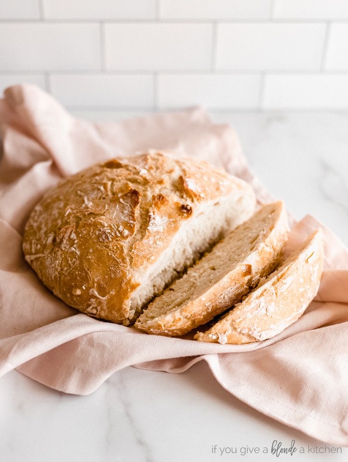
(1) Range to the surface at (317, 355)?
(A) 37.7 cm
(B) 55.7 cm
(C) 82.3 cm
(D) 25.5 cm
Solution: (B) 55.7 cm
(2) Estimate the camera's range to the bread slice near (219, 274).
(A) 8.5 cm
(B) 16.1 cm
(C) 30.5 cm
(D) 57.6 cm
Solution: (D) 57.6 cm
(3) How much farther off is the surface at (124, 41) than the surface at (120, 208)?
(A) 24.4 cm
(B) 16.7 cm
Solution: (A) 24.4 cm
